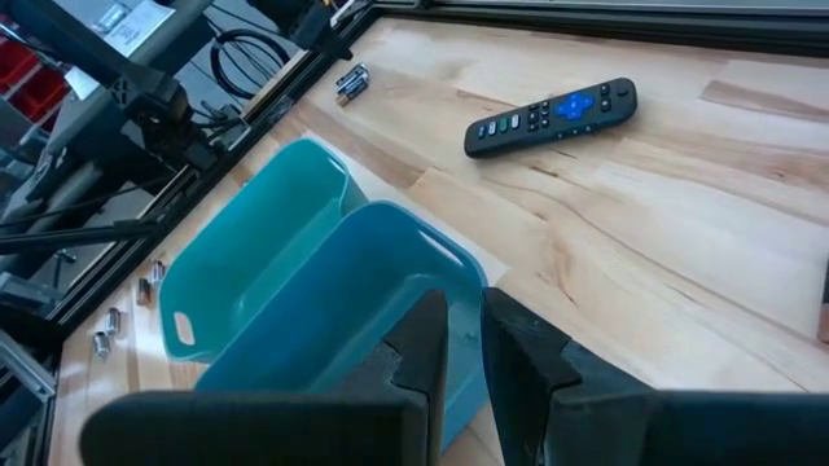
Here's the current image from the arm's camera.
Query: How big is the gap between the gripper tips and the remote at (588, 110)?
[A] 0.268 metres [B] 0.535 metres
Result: A
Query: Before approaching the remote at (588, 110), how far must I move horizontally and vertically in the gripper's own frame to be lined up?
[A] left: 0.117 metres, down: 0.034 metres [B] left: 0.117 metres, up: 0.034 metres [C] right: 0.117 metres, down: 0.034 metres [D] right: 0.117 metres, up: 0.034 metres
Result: D
